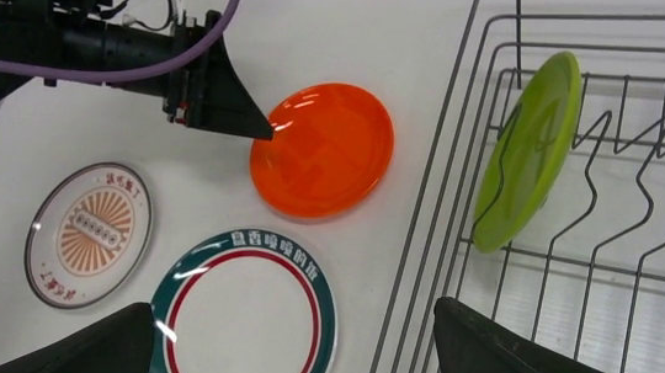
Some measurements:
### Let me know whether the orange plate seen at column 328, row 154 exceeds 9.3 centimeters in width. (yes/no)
yes

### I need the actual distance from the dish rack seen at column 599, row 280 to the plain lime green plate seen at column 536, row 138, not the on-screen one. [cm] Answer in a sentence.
The 3D distance between the dish rack seen at column 599, row 280 and the plain lime green plate seen at column 536, row 138 comes to 13.2 centimeters.

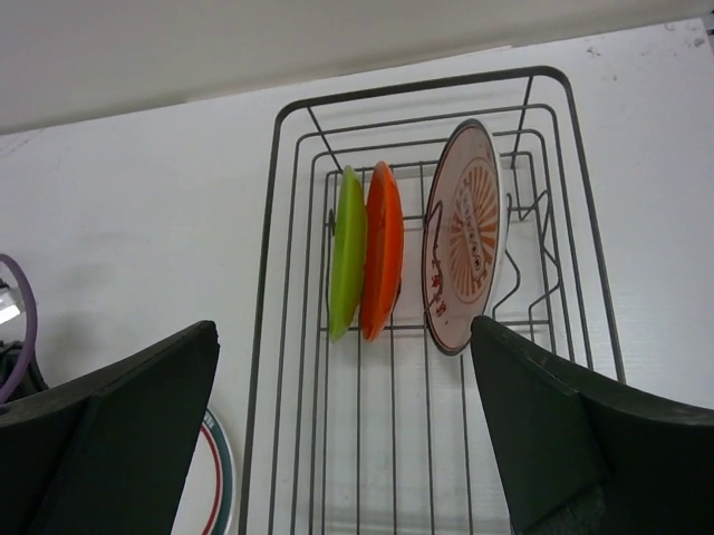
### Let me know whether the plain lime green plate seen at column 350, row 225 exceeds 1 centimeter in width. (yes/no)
yes

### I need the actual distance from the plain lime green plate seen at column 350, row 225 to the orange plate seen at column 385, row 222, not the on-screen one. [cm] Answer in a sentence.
The 3D distance between the plain lime green plate seen at column 350, row 225 and the orange plate seen at column 385, row 222 comes to 2.5 centimeters.

